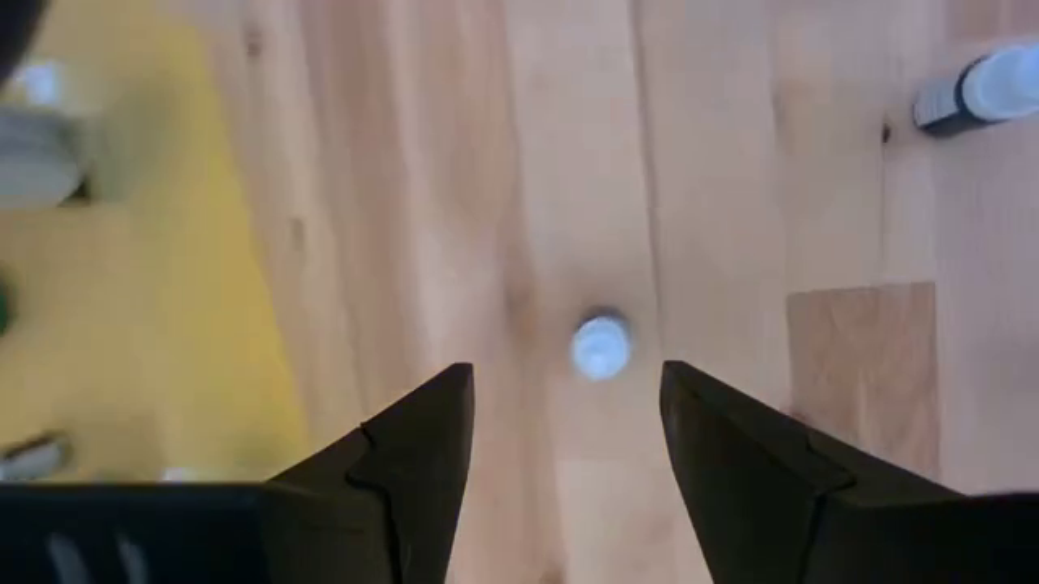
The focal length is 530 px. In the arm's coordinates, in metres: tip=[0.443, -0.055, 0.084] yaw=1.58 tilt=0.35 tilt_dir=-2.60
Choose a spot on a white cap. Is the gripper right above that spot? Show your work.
White cap: pixel (601, 347)
Spot straight below the gripper: (588, 351)
Error right in the picture ≈ 0.004 m
Error up in the picture ≈ 0.002 m
Picture right, in the arm's axes = (cos(yaw), sin(yaw)) = (cos(1.58), sin(1.58)) = (-0.009, 1.000)
Picture up, in the arm's axes = (-sin(yaw), cos(yaw)) = (-1.000, -0.009)
Move = error right * picture right + error up * picture up = 0.004 * (-0.009, 1.000) + 0.002 * (-1.000, -0.009) = (-0.002, 0.004) m
Target = tip + move = (0.443, -0.055) + (-0.002, 0.004) = (0.441, -0.051) m
Length of the move = sqrt((-0.002)^2 + 0.004^2) = 0.004 m
Lined up (within 0.02 m)? 0.004 < 0.02, so yes
